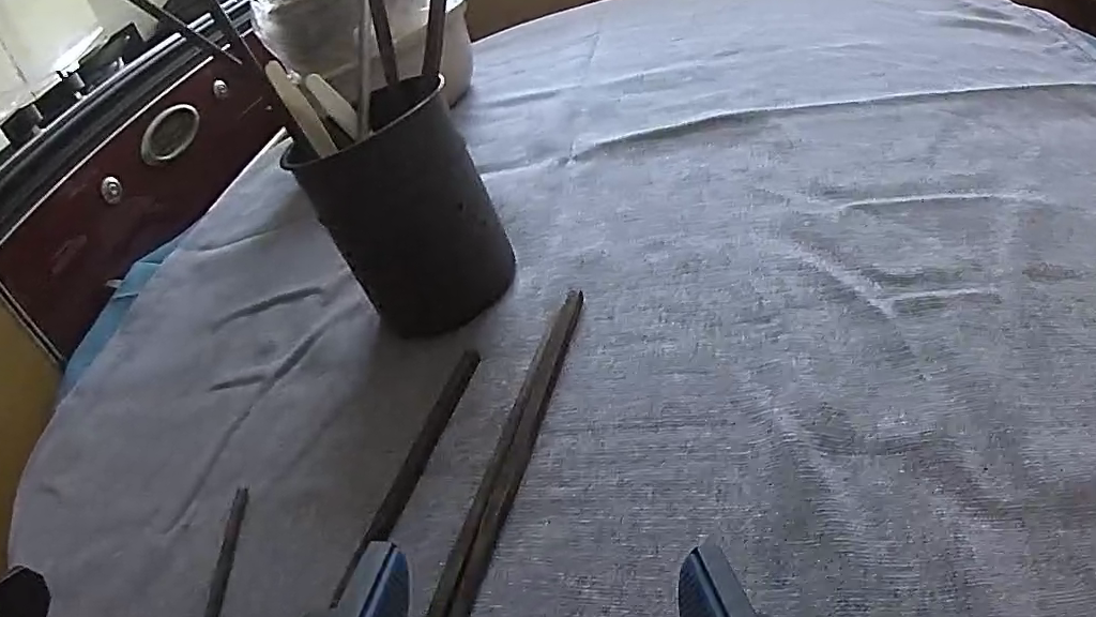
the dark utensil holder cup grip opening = 7 cm.
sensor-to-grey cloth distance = 18 cm.
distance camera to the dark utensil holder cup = 26 cm.
